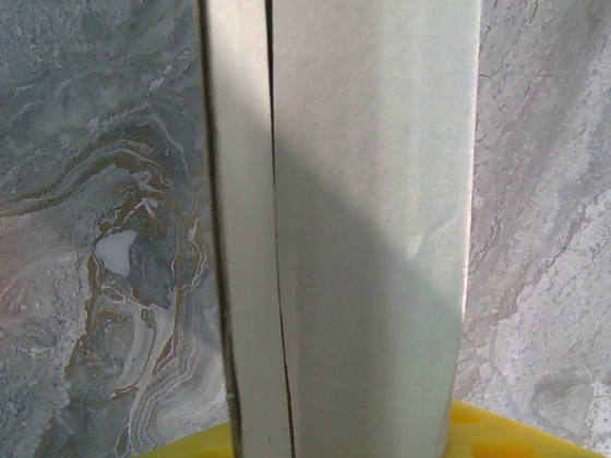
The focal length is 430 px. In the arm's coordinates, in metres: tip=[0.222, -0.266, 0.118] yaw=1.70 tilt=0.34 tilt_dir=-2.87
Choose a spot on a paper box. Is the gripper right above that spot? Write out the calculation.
Paper box: pixel (371, 218)
Where the gripper would land: (360, 423)
Offset right in the picture ≈ 0.003 m
Offset up in the picture ≈ 0.045 m
Picture right, in the arm's axes = (cos(yaw), sin(yaw)) = (cos(1.70), sin(1.70)) = (-0.129, 0.992)
Picture up, in the arm's axes = (-sin(yaw), cos(yaw)) = (-0.992, -0.129)
Move = offset right × picture right + offset up × picture up = 0.003 × (-0.129, 0.992) + 0.045 × (-0.992, -0.129) = (-0.045, -0.003) m
Goal = tip + move = (0.222, -0.266) + (-0.045, -0.003) = (0.177, -0.269) m
Distance to move = √((-0.045)² + (-0.003)²) = 0.045 m
Lined up (within 0.02 m)? 0.045 ≥ 0.02, so no
